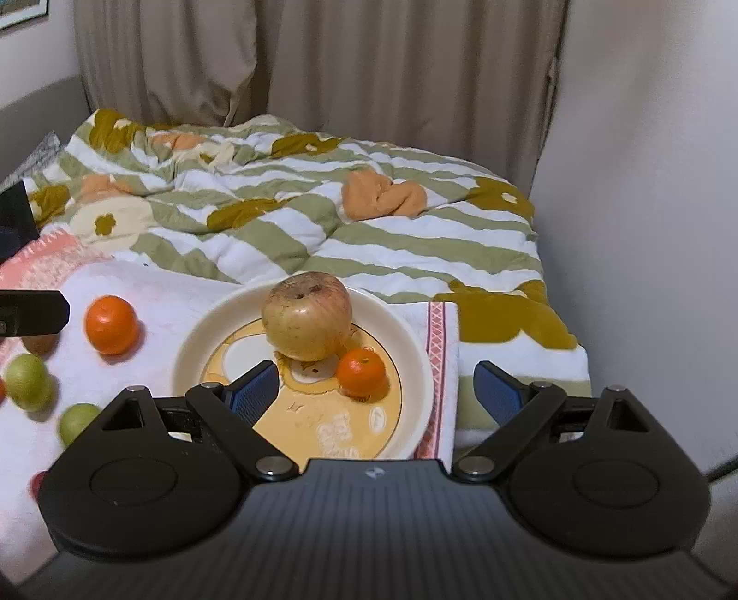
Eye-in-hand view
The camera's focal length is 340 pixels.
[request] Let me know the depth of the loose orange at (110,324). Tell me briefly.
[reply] The camera is separated from the loose orange at (110,324) by 24 cm.
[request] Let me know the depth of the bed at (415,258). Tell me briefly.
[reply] The camera is separated from the bed at (415,258) by 71 cm.
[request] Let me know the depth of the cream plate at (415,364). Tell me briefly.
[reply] The camera is separated from the cream plate at (415,364) by 26 cm.
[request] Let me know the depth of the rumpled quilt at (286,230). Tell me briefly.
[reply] The camera is separated from the rumpled quilt at (286,230) by 67 cm.
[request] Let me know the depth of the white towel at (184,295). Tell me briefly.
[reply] The camera is separated from the white towel at (184,295) by 33 cm.
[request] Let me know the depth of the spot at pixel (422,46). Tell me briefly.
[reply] The camera is separated from the spot at pixel (422,46) by 102 cm.
